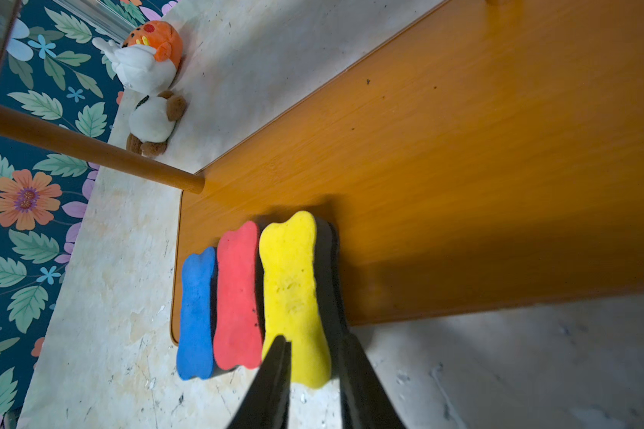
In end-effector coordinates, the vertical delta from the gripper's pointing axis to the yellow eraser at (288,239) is 15 millimetres up.
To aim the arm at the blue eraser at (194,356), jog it 66 millimetres left and 53 millimetres down.
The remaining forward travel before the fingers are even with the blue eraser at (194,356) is 32 millimetres.
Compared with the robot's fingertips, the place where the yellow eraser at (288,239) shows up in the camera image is higher.
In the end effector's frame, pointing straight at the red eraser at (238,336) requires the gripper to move down.
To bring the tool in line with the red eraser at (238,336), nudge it left.
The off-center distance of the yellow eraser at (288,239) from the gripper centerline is 10 millimetres left.
